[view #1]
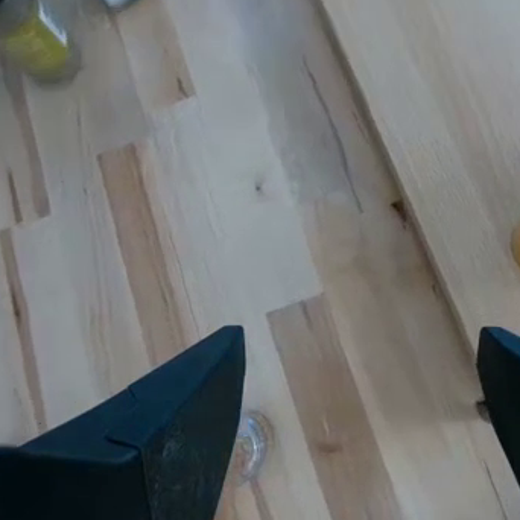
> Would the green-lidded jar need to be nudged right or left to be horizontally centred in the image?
right
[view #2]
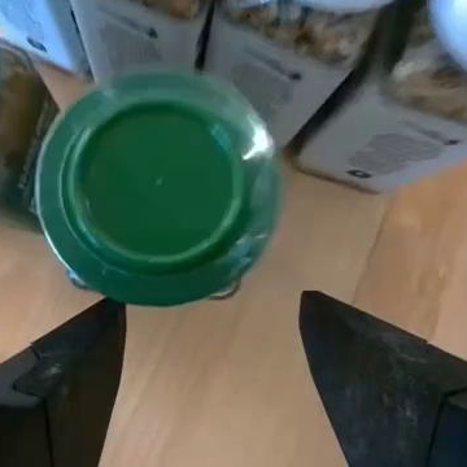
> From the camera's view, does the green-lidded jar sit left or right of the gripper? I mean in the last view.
left
